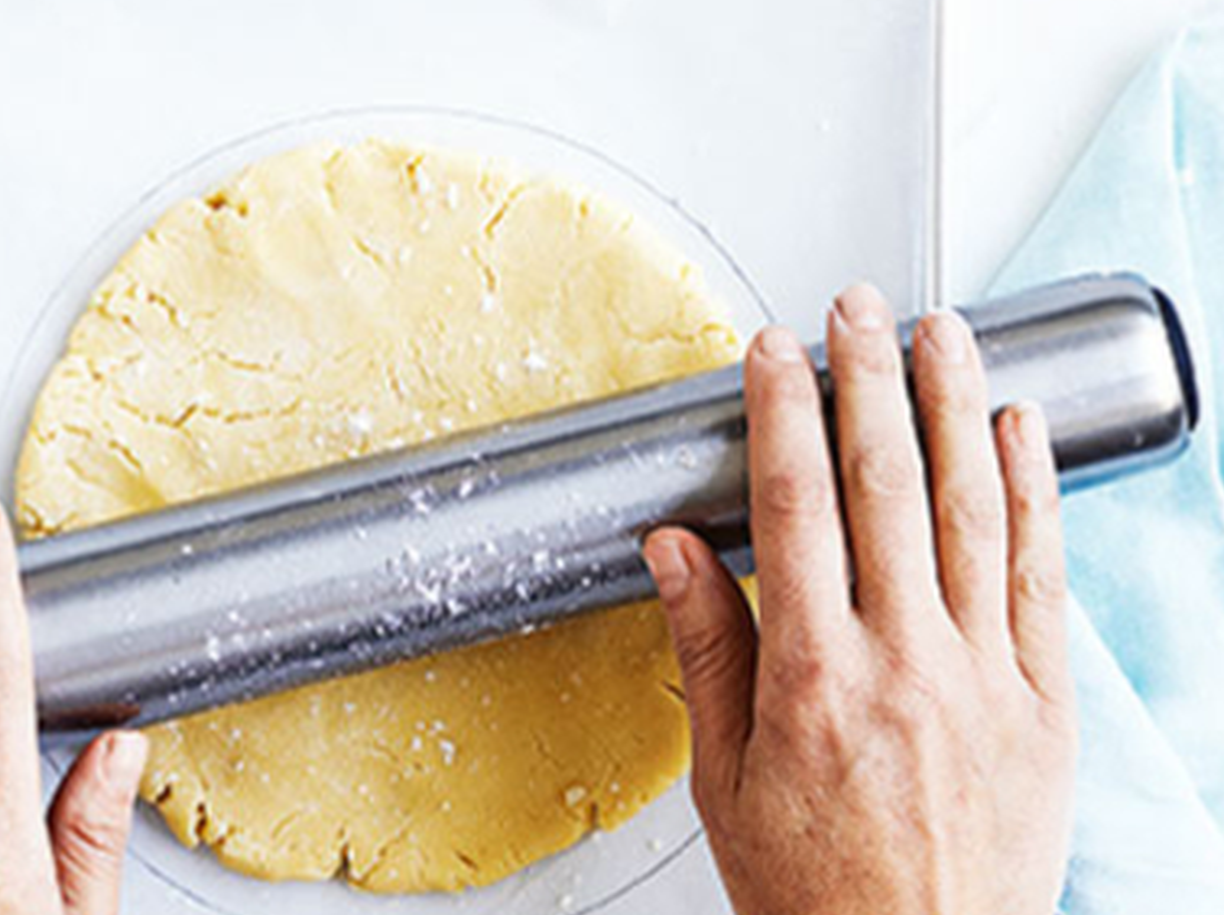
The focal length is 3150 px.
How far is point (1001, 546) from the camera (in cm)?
73.5
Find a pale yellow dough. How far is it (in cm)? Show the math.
Position in the image: (352, 378)
Edge pixels: (326, 150), (436, 890)
Size in pixels = sqrt((436 - 326)^2 + (890 - 150)^2) = 748 px
True size: about 18.7 cm
Distance = focal length * true size / size in pixels = 3150 * 18.7 / 748 = 78.8 cm
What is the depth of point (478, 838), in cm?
78.7
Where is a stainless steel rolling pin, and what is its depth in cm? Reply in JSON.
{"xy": [446, 536], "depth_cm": 73.3}
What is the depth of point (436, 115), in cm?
80.8
